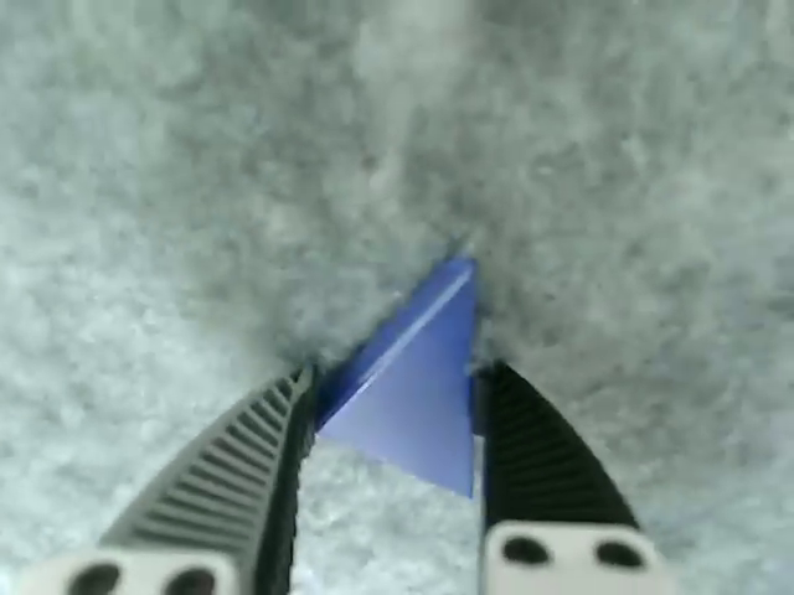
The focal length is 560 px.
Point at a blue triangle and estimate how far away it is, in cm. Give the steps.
Pixel: (398, 403)
Edges: (330, 374), (467, 377)
Span in pixels = √((467 − 330)² + (377 − 374)²) = 137 px
Real span ≈ 2.8 cm
Depth = focal length × real span / span in pixels = 560 × 2.8 / 137 = 11.4 cm
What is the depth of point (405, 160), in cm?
9.1
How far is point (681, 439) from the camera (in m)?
0.139
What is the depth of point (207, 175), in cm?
8.9
